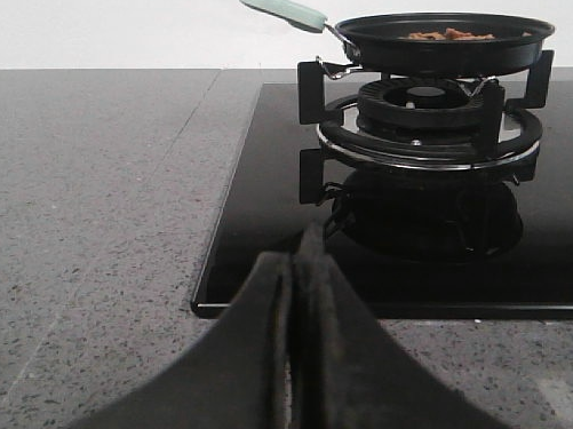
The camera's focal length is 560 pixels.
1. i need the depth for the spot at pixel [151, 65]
71.4 cm
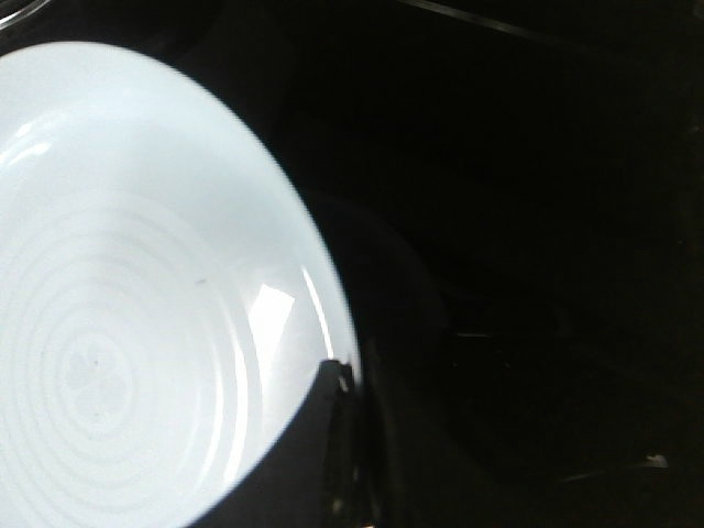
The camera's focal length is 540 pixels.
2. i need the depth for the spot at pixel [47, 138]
14.5 cm
